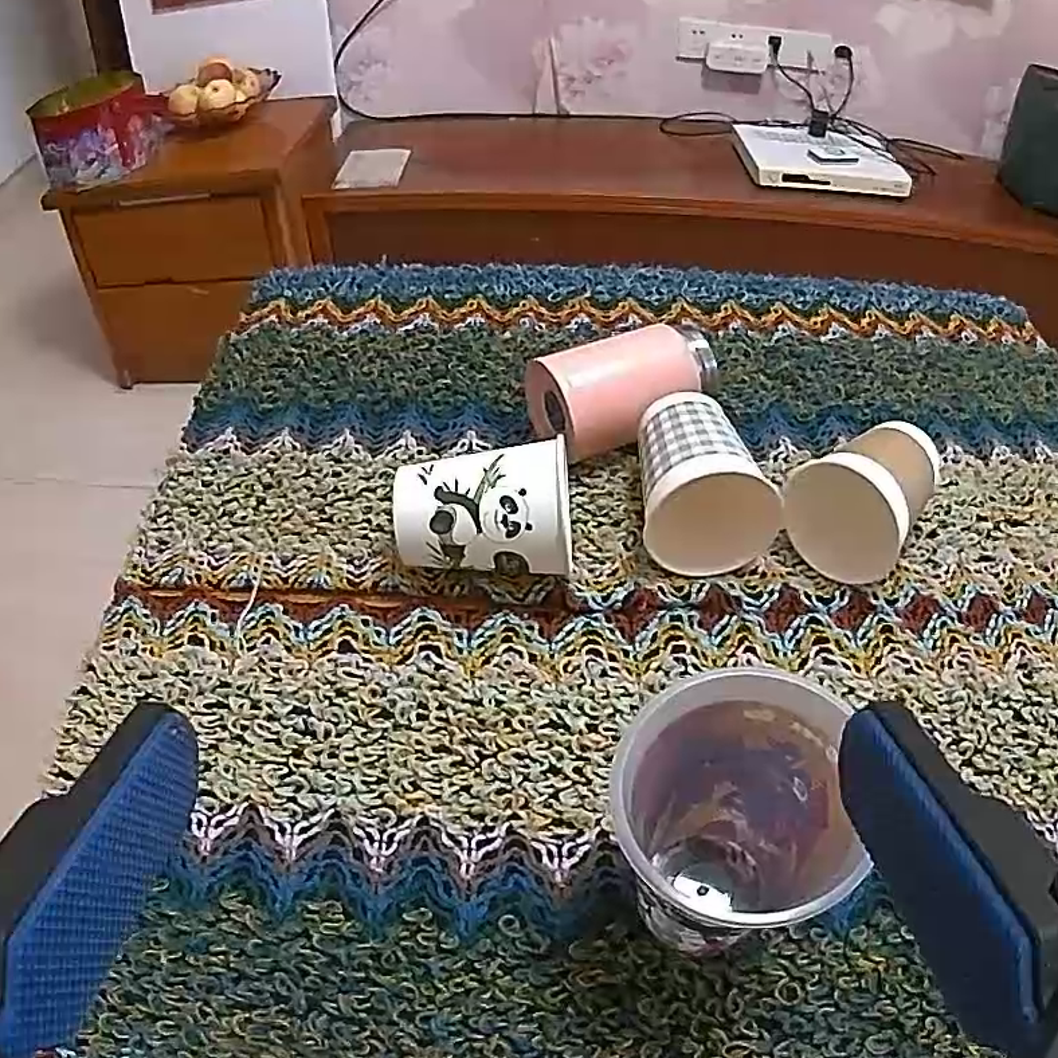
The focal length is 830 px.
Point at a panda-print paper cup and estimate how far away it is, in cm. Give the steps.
Position in the image: (481, 510)
Edges: (391, 516), (568, 507)
Size in the image = √((568 - 391)² + (516 - 507)²) = 177 px
Real size ≈ 8.8 cm
Distance from the camera = focal length · real size / size in the image = 830 · 8.8 / 177 = 41.3 cm
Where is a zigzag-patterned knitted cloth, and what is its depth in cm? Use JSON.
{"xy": [455, 1006], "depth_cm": 28.7}
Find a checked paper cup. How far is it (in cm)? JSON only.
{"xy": [704, 485], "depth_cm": 39.9}
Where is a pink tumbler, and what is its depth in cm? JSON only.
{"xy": [618, 381], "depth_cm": 47.1}
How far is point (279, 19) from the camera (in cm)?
146.8
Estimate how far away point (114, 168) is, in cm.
130.0
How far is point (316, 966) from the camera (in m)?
0.299
